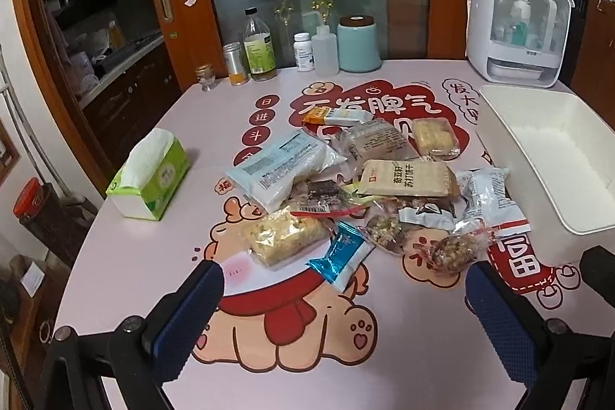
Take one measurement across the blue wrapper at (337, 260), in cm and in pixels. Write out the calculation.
True span ≈ 6.7 cm
Opposite edges: (323, 278), (360, 232)
Span in pixels = √((360 - 323)² + (278 - 232)²) = 59 px
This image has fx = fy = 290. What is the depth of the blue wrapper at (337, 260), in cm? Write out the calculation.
Distance = focal length × true span / span in pixels = 290 × 6.7 / 59 = 32.9 cm
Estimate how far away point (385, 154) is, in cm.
41.3
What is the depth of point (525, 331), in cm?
6.4
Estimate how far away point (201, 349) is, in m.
0.250
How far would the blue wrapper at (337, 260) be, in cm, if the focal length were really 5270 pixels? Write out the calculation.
Distance = focal length × true span / span in pixels = 5270 × 6.7 / 59 = 598.5 cm
